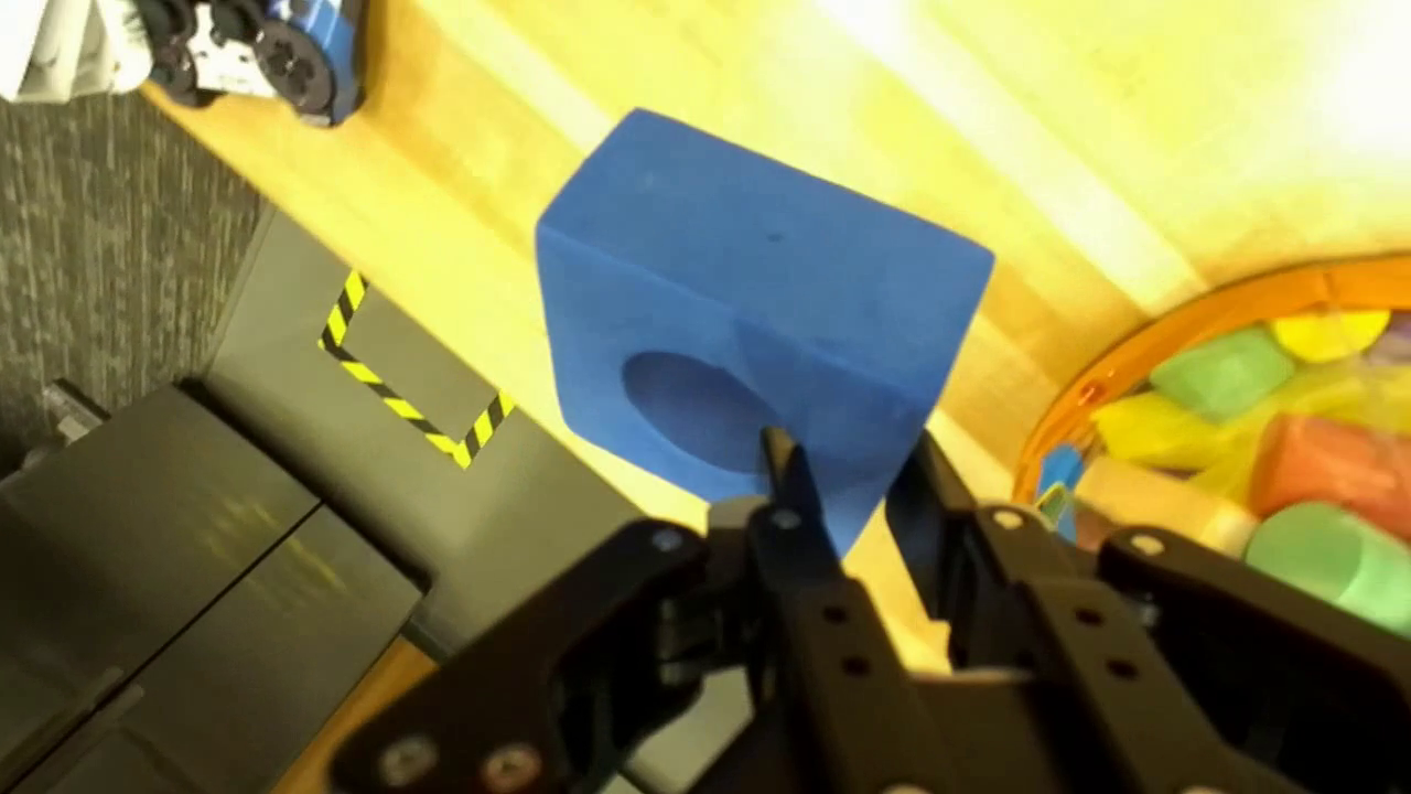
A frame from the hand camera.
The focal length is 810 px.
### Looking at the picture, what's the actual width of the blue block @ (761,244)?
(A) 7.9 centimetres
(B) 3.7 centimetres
(A)

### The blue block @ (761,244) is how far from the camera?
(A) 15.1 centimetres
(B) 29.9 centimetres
(A)

